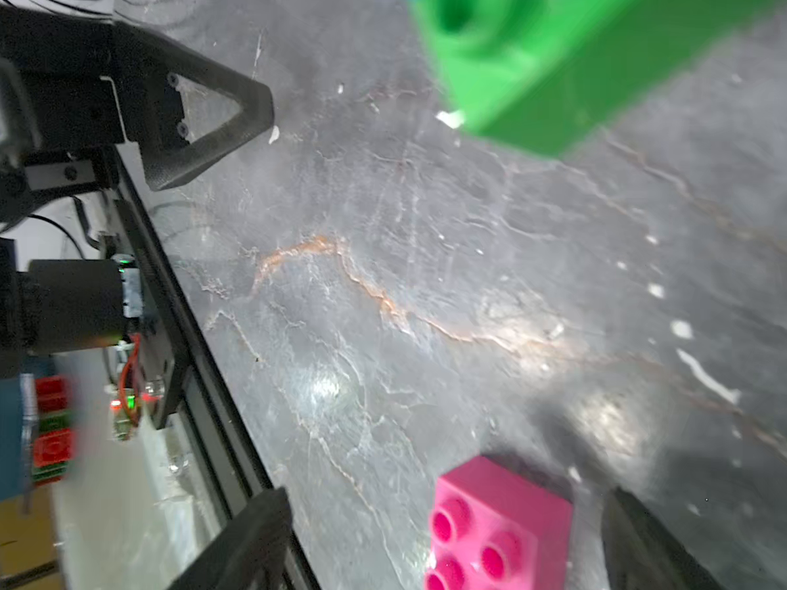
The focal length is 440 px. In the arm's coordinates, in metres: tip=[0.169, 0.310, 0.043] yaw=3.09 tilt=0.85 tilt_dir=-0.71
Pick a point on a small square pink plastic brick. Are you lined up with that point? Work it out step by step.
Small square pink plastic brick: at (500, 523)
Spot straight below the gripper: (538, 460)
Gap right in the picture ≈ 0.000 m
Gap up in the picture ≈ -0.009 m
Picture right, in the arm's axes = (cos(yaw), sin(yaw)) = (cos(3.09), sin(3.09)) = (-0.999, 0.052)
Picture up, in the arm's axes = (-sin(yaw), cos(yaw)) = (-0.052, -0.999)
Move = gap right * picture right + gap up * picture up = 0.000 * (-0.999, 0.052) + (-0.009) * (-0.052, -0.999) = (0.000, 0.009) m
New position = tip + move = (0.169, 0.310) + (0.000, 0.009) = (0.169, 0.319) m
Distance to move = sqrt(0.000^2 + 0.009^2) = 0.009 m
Lined up (within 0.02 m)? 0.009 < 0.02, so yes
